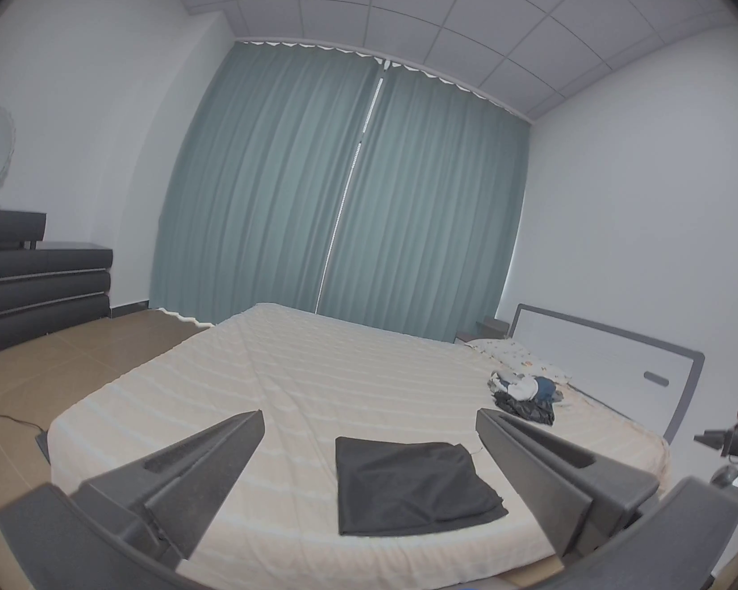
Q1. Depth of the point at (260, 170) from the viewer (meters)? Reply in plain English.
A1. That's 1.70m.

Q2. distance camera the point at (273, 163)
(in meters) Reply in plain English.
A2. 1.71m or so.

Q3. For this photo, is the point at (561, 152) or the point at (310, 371) closer to the camera? Reply in plain English.
A3. It's the point at (310, 371).

Q4. What's the range from the camera to the point at (398, 305) (meters)? Reply in plain English.
A4. The depth is 2.01m.

